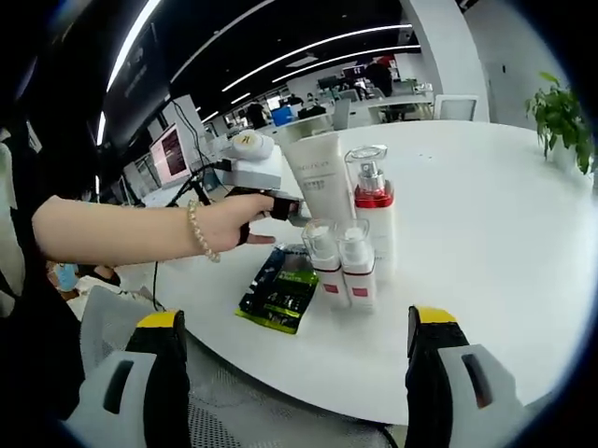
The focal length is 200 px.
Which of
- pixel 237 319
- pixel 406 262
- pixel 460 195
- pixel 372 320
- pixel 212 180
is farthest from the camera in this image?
pixel 212 180

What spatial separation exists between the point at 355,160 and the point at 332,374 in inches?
8.50

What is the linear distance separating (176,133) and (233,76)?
530.5 cm

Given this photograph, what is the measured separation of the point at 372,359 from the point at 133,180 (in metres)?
6.268

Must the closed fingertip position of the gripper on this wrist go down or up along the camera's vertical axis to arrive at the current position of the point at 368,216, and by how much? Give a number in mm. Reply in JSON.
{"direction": "up", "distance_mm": 64}

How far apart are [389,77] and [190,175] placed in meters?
4.013

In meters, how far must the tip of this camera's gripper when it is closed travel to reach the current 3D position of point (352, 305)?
0.103

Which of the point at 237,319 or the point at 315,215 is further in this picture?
the point at 237,319

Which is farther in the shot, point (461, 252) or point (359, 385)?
point (461, 252)

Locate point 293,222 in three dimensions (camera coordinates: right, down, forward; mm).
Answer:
(-3, -3, 290)

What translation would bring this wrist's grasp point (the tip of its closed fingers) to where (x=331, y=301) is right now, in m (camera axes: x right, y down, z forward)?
(0.031, 0.035, 0.092)

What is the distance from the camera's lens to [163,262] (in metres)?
0.519

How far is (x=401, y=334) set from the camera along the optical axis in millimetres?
170

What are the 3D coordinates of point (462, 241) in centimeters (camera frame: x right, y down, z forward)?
(25.3, 2.5, 22.1)

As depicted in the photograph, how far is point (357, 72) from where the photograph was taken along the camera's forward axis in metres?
3.682

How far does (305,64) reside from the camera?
4500 mm

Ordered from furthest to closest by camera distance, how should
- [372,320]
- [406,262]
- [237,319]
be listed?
[237,319] → [406,262] → [372,320]

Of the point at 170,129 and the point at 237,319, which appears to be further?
the point at 170,129

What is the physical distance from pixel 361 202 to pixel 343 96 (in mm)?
4370

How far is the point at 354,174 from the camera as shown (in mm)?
172

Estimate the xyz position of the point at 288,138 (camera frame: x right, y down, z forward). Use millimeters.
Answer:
(-107, -1222, 2617)

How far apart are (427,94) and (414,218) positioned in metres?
5.244

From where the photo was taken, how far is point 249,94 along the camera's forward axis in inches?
190.85

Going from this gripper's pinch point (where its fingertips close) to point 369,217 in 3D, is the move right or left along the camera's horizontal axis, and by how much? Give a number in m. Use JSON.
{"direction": "right", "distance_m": 0.059}

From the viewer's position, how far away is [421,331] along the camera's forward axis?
70mm

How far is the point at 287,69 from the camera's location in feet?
15.012

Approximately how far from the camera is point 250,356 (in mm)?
211
